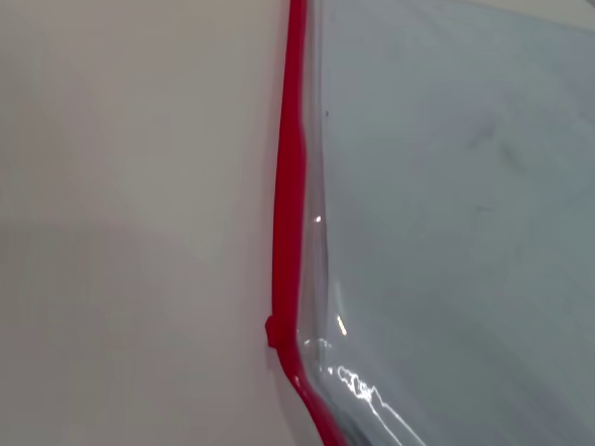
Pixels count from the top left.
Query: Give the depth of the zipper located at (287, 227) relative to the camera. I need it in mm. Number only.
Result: 249
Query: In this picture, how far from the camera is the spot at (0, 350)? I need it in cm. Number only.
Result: 19.8
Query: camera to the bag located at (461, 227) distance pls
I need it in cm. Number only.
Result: 27.1
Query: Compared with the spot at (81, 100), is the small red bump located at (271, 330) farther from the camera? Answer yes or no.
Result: No
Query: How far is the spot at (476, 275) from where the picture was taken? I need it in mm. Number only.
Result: 259
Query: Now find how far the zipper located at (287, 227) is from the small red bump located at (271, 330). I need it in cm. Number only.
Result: 4.6
